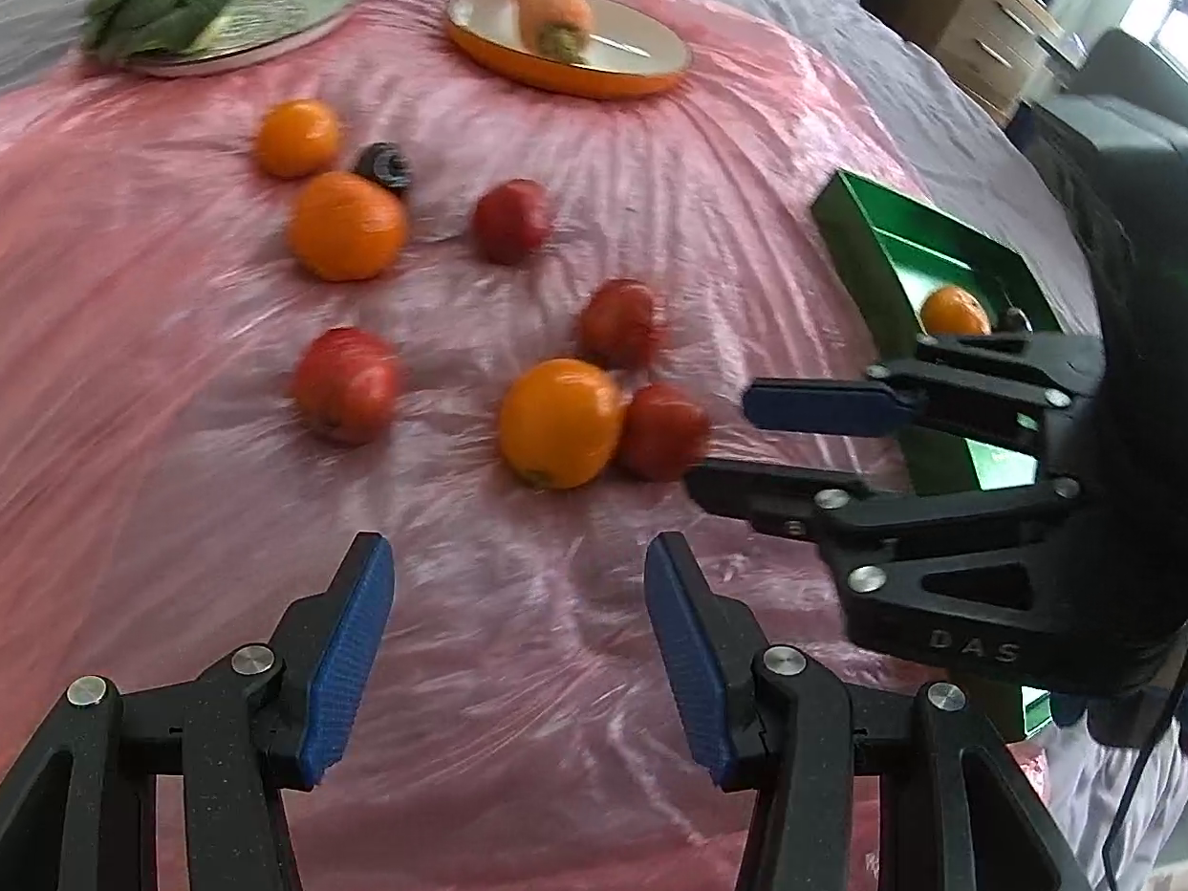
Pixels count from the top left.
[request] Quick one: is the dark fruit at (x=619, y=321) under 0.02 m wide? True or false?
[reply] false
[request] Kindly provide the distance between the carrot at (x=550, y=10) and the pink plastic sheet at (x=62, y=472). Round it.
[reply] approx. 0.34 m
